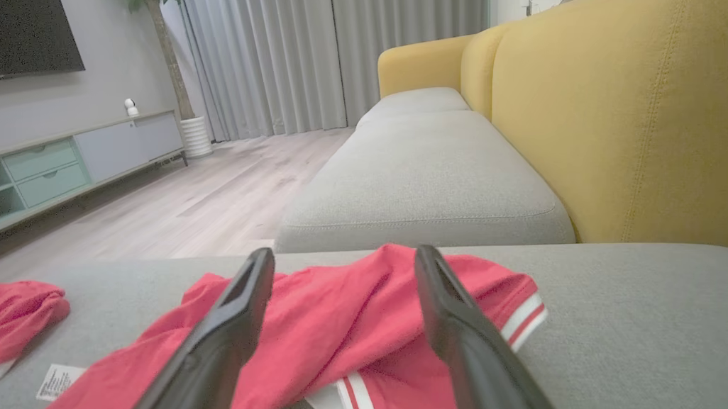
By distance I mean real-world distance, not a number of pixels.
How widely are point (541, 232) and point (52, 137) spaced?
2.484 m

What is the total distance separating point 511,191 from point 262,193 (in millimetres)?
1598

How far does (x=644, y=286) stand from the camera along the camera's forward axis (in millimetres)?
335

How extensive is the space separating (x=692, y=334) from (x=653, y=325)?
26mm

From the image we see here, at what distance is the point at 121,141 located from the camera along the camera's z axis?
235.8 centimetres

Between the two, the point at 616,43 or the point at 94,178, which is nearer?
the point at 616,43

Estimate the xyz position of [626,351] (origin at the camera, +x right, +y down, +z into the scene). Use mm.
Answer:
(197, 110, 262)

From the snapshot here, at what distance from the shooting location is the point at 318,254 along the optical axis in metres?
0.501

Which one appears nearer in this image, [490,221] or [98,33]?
[490,221]

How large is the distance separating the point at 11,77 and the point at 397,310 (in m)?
2.843

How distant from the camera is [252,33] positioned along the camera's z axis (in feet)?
11.888

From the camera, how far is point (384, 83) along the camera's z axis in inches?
111.70

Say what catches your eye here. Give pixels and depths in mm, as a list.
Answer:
- backrest (652, 124): 476 mm

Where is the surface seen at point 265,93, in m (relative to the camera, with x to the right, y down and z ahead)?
(-1.083, -1.205, 3.842)

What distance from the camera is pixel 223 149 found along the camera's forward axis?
138.49 inches

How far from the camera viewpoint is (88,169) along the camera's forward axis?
2087mm

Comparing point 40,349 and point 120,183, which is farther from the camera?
point 120,183

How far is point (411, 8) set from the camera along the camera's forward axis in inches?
133.56
